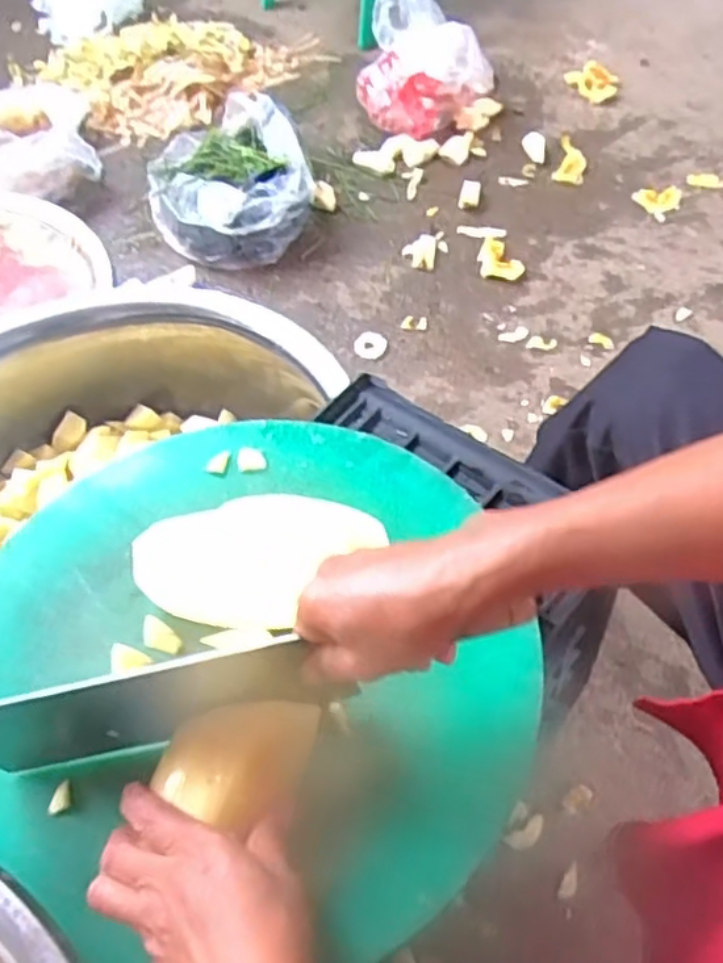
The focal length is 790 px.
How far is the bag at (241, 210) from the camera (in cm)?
137.9
